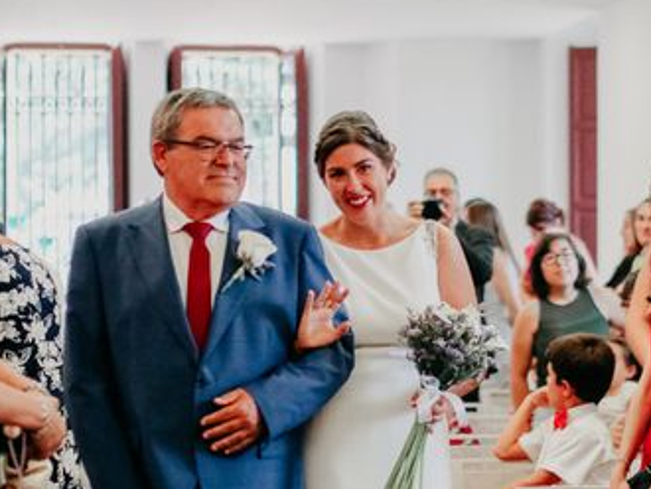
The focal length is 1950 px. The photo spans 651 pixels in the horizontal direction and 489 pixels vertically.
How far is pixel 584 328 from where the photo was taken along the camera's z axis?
9.16 m

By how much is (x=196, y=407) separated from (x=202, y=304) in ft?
0.82

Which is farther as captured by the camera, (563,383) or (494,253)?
(494,253)

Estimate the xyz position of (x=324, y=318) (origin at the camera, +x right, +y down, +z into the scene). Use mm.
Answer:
(-2, 173, 4555)

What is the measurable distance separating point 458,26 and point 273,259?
1427 cm

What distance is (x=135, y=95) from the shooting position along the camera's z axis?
19838 millimetres

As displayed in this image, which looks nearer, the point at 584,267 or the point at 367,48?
the point at 584,267

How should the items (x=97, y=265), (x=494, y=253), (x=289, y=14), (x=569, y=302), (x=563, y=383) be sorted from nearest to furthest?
(x=97, y=265) < (x=563, y=383) < (x=569, y=302) < (x=494, y=253) < (x=289, y=14)

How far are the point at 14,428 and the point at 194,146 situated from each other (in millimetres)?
1133

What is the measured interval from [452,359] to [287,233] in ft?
1.70

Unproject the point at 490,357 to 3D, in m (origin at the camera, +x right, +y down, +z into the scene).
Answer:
(0.41, 0.28, 4.86)

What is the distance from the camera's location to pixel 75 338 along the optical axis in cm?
446

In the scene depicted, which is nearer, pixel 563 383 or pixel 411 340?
pixel 411 340

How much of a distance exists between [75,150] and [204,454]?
52.9 feet

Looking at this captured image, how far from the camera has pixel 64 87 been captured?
2026 centimetres

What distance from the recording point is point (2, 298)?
241 inches

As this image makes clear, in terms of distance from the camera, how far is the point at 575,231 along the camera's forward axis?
18622 mm

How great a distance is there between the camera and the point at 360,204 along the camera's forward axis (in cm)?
493

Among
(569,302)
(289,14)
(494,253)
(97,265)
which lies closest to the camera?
(97,265)

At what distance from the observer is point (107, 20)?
59.1 ft

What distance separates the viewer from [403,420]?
4.85 meters

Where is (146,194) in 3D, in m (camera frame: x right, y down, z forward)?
(-1.81, -0.51, 19.93)

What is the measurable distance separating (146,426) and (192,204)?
53 centimetres
